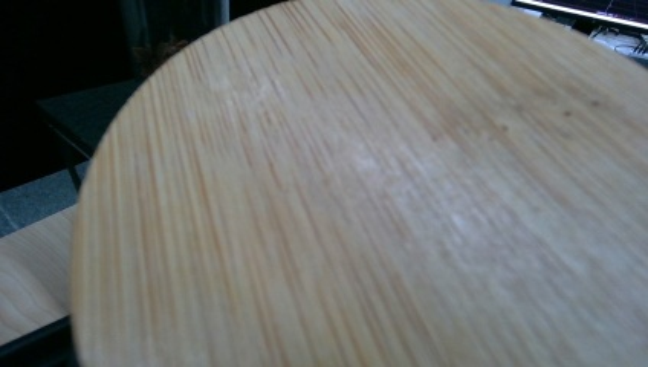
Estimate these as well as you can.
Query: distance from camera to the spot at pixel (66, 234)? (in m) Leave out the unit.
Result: 0.416
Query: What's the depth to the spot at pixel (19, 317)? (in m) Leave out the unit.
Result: 0.330
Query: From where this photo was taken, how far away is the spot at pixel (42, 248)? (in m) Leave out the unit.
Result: 0.395
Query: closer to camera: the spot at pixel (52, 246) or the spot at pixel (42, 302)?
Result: spot at pixel (42, 302)
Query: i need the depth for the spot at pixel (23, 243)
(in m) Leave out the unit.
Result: 0.396
